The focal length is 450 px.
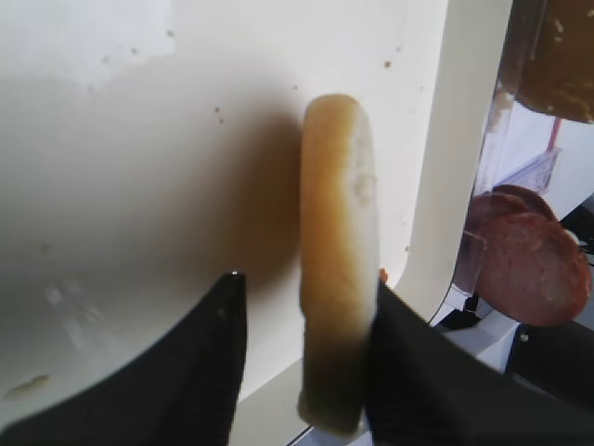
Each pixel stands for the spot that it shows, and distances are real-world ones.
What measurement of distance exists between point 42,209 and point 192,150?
0.136 feet

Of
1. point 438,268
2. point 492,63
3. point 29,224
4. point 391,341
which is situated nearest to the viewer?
point 391,341

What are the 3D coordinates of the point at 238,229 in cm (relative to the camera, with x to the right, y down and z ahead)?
(-2.1, 1.0, 15.7)

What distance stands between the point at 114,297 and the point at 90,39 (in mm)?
71

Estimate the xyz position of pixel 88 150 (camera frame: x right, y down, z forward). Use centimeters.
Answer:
(-5.2, -1.2, 11.3)

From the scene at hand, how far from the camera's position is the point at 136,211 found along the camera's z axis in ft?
0.419

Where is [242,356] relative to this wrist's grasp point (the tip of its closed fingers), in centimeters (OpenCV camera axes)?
(-1.5, 1.0, -0.8)

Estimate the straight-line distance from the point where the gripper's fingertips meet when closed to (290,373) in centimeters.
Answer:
10.6

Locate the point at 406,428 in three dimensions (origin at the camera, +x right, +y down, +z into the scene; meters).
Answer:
(0.017, 0.036, 0.072)

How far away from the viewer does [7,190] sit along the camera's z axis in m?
0.103

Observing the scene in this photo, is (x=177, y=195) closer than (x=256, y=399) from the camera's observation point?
Yes

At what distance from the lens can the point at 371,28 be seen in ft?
0.545

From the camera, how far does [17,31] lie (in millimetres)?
94

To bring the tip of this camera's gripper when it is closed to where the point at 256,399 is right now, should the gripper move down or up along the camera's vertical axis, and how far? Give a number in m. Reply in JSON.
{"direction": "down", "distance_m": 0.058}

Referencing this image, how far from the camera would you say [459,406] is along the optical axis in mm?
60

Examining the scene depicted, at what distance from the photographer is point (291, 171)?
165mm

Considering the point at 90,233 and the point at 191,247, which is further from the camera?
the point at 191,247

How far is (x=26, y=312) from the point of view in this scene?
0.117 meters

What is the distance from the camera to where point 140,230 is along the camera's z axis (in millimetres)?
131

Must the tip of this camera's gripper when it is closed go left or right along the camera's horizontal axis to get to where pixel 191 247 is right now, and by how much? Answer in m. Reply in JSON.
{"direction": "left", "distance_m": 0.035}

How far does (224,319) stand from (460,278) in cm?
20.1

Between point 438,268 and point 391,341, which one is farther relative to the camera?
point 438,268

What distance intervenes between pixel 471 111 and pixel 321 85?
0.280 ft

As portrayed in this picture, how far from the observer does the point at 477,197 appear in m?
0.230

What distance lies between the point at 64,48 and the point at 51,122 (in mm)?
17

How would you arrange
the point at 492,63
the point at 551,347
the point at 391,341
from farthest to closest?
the point at 551,347, the point at 492,63, the point at 391,341

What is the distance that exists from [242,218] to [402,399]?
0.306ft
